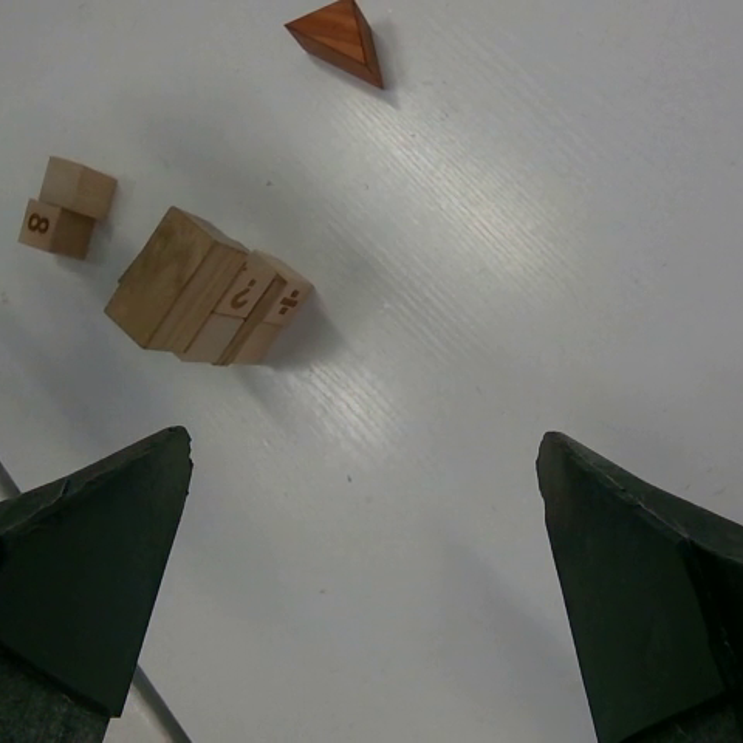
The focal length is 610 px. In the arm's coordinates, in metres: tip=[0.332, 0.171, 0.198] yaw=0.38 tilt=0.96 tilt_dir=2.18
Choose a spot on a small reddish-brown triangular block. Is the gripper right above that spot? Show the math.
Small reddish-brown triangular block: at (335, 34)
Going straight down, the gripper lands at: (486, 418)
Gap right in the picture ≈ -0.075 m
Gap up in the picture ≈ 0.206 m
Picture right, in the arm's axes = (cos(yaw), sin(yaw)) = (cos(0.38), sin(0.38)) = (0.929, 0.371)
Picture up, in the arm's axes = (-sin(yaw), cos(yaw)) = (-0.371, 0.929)
Move = gap right · picture right + gap up · picture up = -0.075 · (0.929, 0.371) + 0.206 · (-0.371, 0.929) = (-0.146, 0.164) m
Target = tip + move = (0.332, 0.171) + (-0.146, 0.164) = (0.186, 0.335) m
Length of the move = √((-0.146)² + 0.164²) = 0.220 m
Lined up (within 0.02 m)? 0.220 ≥ 0.02, so no
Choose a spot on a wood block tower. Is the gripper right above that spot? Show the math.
Wood block tower: at (202, 297)
Going straight down, the gripper lands at: (486, 418)
Gap right in the picture ≈ -0.115 m
Gap up in the picture ≈ 0.057 m
Picture right, in the arm's axes = (cos(yaw), sin(yaw)) = (cos(0.38), sin(0.38)) = (0.929, 0.371)
Picture up, in the arm's axes = (-sin(yaw), cos(yaw)) = (-0.371, 0.929)
Move = gap right · picture right + gap up · picture up = -0.115 · (0.929, 0.371) + 0.057 · (-0.371, 0.929) = (-0.128, 0.010) m
Target = tip + move = (0.332, 0.171) + (-0.128, 0.010) = (0.204, 0.181) m
Length of the move = √((-0.128)² + 0.010²) = 0.128 m
Lined up (within 0.02 m)? 0.128 ≥ 0.02, so no
